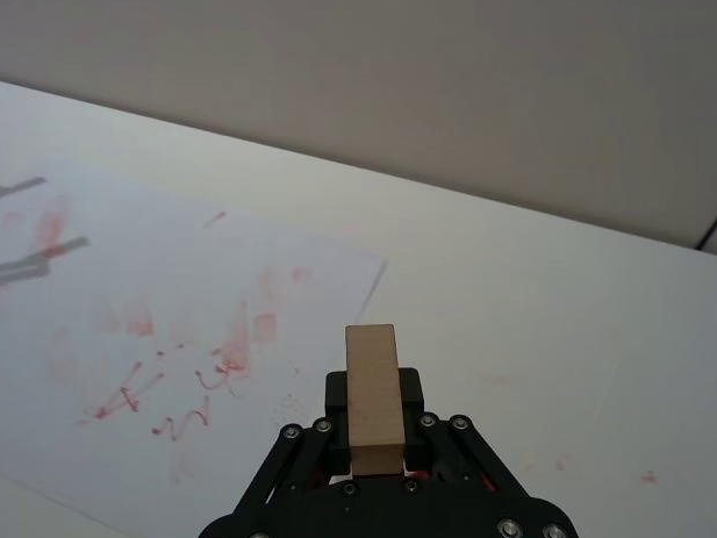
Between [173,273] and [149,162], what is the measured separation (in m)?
0.147

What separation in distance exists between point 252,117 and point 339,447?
0.355 meters

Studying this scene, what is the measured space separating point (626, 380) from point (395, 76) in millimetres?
265

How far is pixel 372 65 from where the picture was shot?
1.160 ft

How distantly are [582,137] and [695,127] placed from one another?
0.070 m

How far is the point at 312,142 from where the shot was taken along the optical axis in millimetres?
419

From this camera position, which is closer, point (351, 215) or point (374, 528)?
point (374, 528)

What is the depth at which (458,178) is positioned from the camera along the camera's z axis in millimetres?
395

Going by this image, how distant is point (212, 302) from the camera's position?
28.2 cm

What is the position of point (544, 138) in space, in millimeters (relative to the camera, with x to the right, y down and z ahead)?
(142, -100, 348)

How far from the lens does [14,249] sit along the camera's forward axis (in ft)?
0.986

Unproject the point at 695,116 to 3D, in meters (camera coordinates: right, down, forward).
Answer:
(0.227, -0.103, 0.304)

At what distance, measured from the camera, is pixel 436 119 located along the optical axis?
1.201ft

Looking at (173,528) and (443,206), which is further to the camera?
(443,206)

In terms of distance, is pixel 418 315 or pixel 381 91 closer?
pixel 418 315

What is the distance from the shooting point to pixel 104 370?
0.240m

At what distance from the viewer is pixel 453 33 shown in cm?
31.9

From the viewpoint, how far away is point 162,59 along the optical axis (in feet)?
1.353

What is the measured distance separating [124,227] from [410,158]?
234mm

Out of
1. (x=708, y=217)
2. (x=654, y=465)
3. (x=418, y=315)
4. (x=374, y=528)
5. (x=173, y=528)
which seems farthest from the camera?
(x=708, y=217)

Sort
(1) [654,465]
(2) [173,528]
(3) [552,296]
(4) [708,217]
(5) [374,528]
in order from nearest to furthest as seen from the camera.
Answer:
1. (5) [374,528]
2. (2) [173,528]
3. (1) [654,465]
4. (3) [552,296]
5. (4) [708,217]

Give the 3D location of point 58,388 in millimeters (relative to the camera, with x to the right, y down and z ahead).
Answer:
(-151, 61, 230)

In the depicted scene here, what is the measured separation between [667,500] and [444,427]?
0.487 ft
